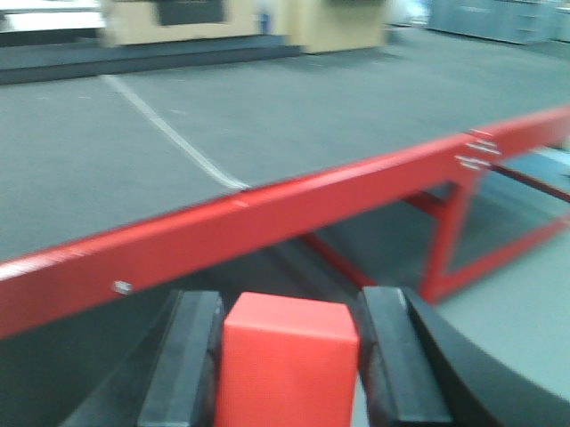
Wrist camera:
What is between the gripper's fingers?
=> A red block-shaped object
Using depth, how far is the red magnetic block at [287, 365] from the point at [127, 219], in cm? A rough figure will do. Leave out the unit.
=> 60
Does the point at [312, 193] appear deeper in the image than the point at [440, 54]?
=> nope
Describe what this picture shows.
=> A gripper with two dark fingers holds a red block-shaped object in front of a dark grey surface edged by a red metal frame, with a blurry workspace behind.
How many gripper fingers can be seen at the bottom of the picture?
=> Two
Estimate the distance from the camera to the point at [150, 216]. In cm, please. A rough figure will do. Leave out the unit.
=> 66
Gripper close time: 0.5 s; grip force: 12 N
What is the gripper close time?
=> 0.5 s
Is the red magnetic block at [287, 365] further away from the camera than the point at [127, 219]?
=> nope
